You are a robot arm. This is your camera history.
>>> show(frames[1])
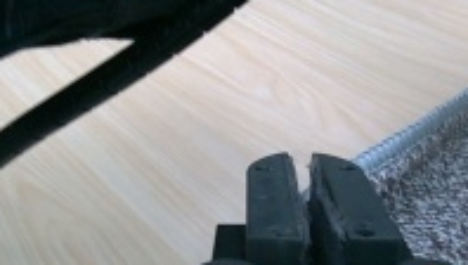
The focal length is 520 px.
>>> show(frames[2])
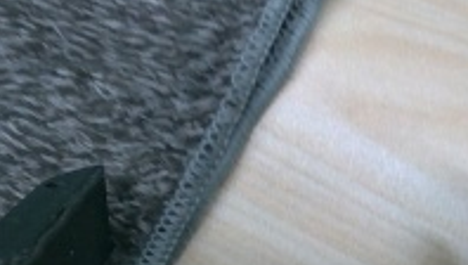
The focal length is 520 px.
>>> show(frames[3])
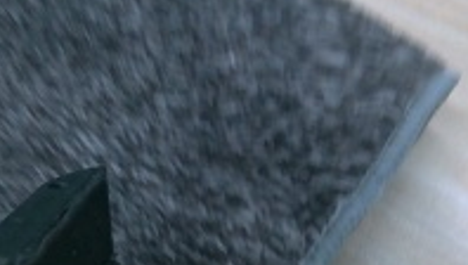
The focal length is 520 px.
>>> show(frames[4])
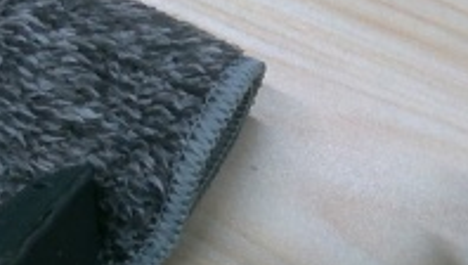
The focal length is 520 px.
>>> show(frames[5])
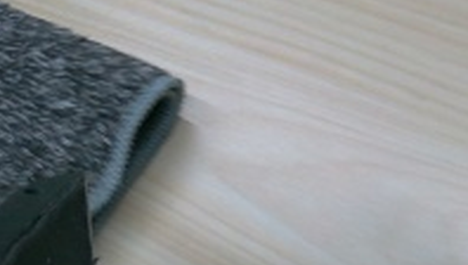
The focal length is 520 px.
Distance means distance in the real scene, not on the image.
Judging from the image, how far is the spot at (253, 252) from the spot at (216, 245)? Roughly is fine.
0.01 m
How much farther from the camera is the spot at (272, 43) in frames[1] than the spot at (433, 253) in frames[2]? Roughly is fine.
0.31 m
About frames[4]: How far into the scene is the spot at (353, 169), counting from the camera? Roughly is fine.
0.12 m
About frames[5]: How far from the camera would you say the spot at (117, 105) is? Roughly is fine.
0.16 m
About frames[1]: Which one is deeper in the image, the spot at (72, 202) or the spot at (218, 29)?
the spot at (218, 29)
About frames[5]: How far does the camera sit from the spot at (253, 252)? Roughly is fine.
0.15 m
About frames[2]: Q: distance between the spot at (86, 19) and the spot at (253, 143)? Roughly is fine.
0.05 m
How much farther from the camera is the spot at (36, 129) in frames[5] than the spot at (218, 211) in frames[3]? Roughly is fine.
0.04 m
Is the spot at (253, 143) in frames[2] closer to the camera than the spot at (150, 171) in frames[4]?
nope
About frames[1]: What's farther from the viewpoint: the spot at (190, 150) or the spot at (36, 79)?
the spot at (36, 79)
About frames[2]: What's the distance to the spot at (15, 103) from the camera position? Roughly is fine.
0.10 m
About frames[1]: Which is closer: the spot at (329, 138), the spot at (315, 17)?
the spot at (329, 138)
